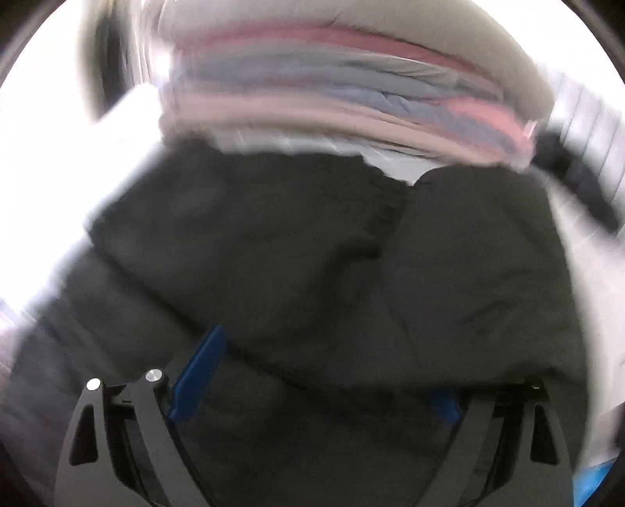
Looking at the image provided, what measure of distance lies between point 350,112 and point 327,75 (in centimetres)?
10.1

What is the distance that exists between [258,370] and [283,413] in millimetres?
30

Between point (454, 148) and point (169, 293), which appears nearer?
point (169, 293)

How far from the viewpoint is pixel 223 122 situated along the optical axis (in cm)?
44.9

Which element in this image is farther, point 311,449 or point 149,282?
point 149,282

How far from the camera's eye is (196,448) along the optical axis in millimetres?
94

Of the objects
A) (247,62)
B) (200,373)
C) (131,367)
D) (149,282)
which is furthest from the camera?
(247,62)

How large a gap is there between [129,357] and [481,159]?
0.67 meters

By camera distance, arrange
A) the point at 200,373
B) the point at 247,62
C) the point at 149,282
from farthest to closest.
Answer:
the point at 247,62 > the point at 149,282 > the point at 200,373

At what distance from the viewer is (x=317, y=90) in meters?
0.41

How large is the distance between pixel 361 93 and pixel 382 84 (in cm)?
5.3

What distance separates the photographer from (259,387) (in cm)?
12.3

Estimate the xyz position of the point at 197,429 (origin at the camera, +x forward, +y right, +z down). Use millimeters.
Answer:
(102, -67, 96)

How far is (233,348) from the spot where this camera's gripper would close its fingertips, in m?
0.05

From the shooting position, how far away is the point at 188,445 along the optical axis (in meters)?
0.09

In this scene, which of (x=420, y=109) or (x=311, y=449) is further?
(x=420, y=109)

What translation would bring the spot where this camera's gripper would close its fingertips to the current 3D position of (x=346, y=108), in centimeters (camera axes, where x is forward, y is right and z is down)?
(29.2, 6.5, -35.3)

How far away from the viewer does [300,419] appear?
114 mm

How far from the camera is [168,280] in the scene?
0.14 m

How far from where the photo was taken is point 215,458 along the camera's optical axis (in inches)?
3.60

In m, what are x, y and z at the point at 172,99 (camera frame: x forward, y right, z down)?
(0.435, -0.365, -0.419)

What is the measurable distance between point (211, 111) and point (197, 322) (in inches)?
20.33

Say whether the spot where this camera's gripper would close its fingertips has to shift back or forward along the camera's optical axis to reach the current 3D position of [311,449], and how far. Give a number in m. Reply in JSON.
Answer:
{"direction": "back", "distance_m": 0.027}

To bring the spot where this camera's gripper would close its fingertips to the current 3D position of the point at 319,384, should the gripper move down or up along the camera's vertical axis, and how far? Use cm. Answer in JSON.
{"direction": "down", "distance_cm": 3.2}

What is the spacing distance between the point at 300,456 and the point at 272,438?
18mm

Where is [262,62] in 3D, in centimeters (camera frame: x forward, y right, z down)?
(38.4, -11.3, -43.4)

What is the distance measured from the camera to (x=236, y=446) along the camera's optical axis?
3.93 inches
